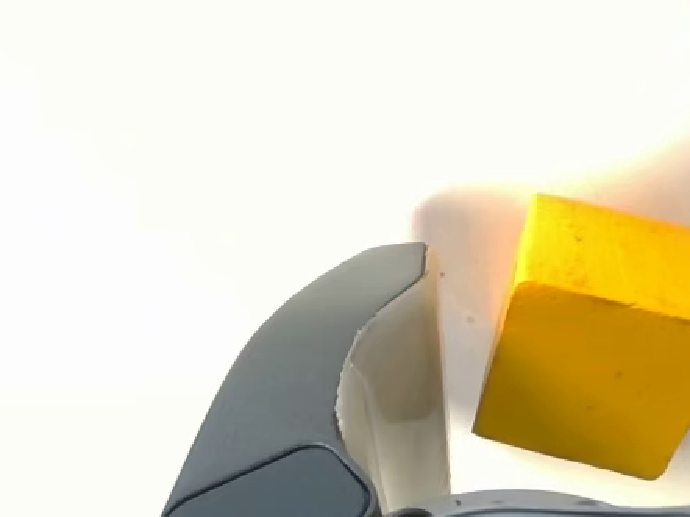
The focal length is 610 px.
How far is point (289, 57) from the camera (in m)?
0.131
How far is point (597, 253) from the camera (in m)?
0.116
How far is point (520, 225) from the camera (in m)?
0.141
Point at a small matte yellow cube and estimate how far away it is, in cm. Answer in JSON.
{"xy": [618, 328], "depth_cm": 10.6}
